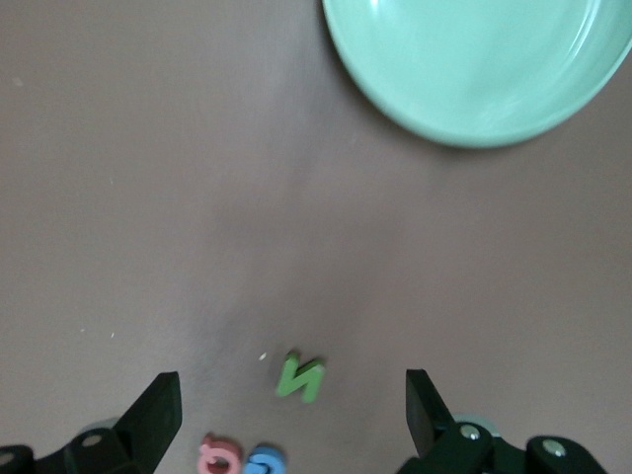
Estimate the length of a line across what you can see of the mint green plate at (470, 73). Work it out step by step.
Physical size ≈ 16.0 cm
Edge pixels: (351, 73), (612, 73)
Apparent size = 612 - 351 = 261 px
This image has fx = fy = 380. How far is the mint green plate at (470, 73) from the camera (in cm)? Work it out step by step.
Distance from the camera = focal length · physical size / apparent size = 380 · 16.0 / 261 = 23.3 cm
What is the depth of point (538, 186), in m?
0.269
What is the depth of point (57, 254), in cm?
26.3
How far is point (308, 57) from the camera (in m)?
0.245
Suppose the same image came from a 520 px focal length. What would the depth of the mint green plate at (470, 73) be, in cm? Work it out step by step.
Distance from the camera = focal length · physical size / apparent size = 520 · 16.0 / 261 = 31.9 cm
